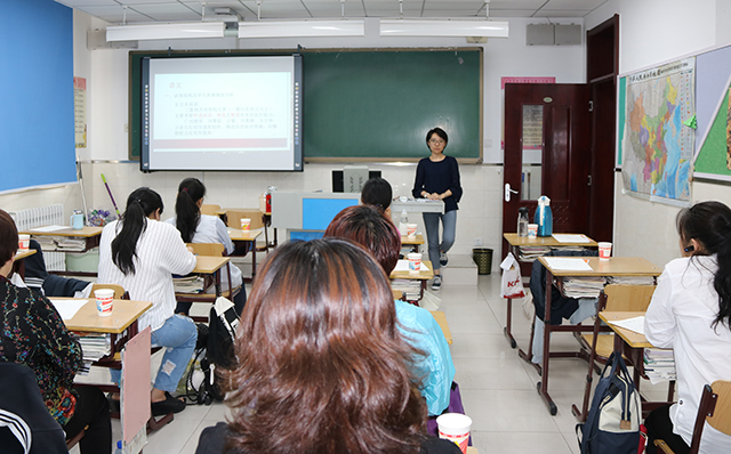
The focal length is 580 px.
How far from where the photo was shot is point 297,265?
81cm

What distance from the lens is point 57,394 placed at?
200cm

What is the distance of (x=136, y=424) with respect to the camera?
2367mm

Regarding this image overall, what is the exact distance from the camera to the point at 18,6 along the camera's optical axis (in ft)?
18.6

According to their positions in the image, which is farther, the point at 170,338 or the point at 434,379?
the point at 170,338

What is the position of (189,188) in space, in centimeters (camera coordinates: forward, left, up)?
(417, 127, 28)

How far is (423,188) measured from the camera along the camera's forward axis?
5.84 meters

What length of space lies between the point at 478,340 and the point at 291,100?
12.3ft

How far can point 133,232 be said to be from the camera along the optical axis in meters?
2.93

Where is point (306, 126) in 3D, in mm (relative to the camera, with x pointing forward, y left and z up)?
(6910, 703, 1207)

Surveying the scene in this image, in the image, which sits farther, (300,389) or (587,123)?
(587,123)

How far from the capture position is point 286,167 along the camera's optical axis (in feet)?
22.6

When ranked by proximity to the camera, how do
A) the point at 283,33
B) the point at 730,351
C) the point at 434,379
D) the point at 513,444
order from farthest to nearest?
the point at 283,33, the point at 513,444, the point at 730,351, the point at 434,379

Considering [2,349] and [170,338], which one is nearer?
[2,349]

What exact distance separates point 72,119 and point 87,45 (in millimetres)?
998

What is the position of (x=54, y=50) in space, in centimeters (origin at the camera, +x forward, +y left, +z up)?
(628, 338, 192)

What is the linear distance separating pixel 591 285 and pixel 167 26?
4799 mm

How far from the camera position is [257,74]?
6820 mm

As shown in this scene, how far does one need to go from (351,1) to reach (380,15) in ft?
2.27

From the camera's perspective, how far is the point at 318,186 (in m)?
7.02

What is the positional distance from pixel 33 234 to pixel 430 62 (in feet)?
14.5

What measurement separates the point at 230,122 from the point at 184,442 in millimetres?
4750

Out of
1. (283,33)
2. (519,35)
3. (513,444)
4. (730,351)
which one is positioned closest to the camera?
(730,351)
